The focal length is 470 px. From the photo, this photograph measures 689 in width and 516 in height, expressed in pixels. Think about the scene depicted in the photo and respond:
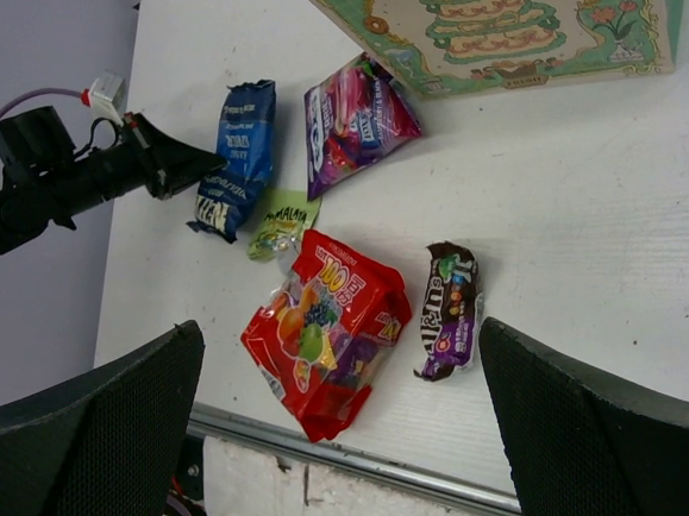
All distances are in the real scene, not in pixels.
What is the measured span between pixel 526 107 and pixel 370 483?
358mm

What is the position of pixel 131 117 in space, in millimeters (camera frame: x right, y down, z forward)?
(-260, -172, 568)

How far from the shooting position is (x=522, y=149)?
0.39m

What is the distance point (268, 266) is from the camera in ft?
1.84

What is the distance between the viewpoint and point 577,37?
0.31 metres

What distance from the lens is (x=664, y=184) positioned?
0.32m

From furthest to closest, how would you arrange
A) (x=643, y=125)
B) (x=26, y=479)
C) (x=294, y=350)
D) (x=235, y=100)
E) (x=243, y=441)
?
1. (x=235, y=100)
2. (x=243, y=441)
3. (x=294, y=350)
4. (x=643, y=125)
5. (x=26, y=479)

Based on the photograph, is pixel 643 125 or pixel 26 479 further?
pixel 643 125

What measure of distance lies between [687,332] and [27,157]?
0.61m

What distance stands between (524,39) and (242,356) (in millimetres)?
443

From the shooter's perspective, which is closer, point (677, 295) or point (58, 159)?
point (677, 295)

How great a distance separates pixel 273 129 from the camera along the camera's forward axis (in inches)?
23.27

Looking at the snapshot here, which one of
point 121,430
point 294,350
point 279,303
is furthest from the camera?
point 279,303

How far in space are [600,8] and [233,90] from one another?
45.1 cm

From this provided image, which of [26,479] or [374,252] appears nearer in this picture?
[26,479]

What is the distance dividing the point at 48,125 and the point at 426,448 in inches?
20.12

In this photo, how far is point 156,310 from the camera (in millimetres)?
702

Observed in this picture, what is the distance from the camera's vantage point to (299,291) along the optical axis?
46.6 centimetres

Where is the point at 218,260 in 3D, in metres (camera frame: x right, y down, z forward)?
(-0.168, 0.004, 0.623)

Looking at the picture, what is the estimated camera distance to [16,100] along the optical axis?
0.76 meters

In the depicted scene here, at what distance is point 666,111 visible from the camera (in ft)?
1.07

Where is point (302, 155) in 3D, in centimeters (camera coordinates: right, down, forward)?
(-4.9, -12.1, 55.1)

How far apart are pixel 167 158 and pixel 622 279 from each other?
1.644 ft
